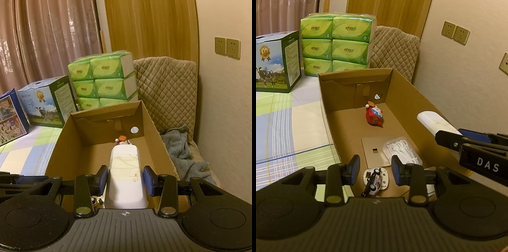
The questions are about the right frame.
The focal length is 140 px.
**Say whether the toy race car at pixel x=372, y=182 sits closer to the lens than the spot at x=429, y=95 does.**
yes

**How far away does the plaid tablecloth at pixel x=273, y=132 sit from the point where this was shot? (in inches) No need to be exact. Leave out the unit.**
12

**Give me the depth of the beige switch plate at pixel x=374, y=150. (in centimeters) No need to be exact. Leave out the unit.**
34

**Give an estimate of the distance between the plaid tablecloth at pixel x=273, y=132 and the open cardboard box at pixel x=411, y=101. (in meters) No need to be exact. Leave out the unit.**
0.38

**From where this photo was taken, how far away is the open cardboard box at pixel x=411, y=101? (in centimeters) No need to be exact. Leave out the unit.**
36

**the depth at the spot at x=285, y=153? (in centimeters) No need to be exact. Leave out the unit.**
28

